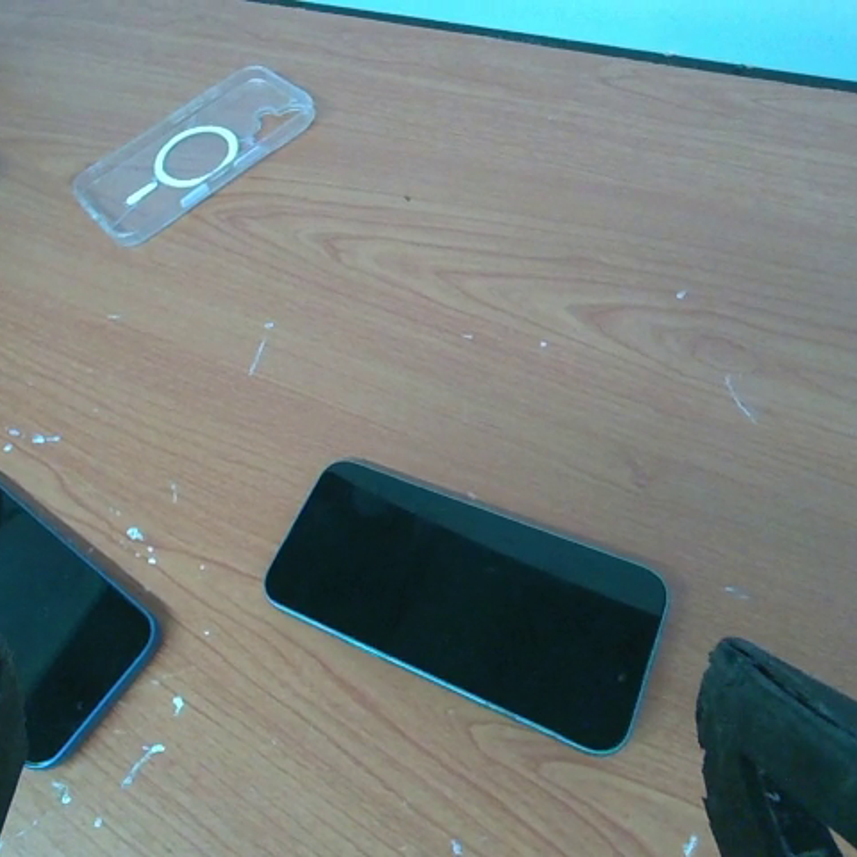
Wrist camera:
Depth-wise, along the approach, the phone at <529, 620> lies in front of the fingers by 12.8 cm.
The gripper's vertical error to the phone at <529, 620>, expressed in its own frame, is 11.2 cm down.
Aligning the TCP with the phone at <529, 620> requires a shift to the right.
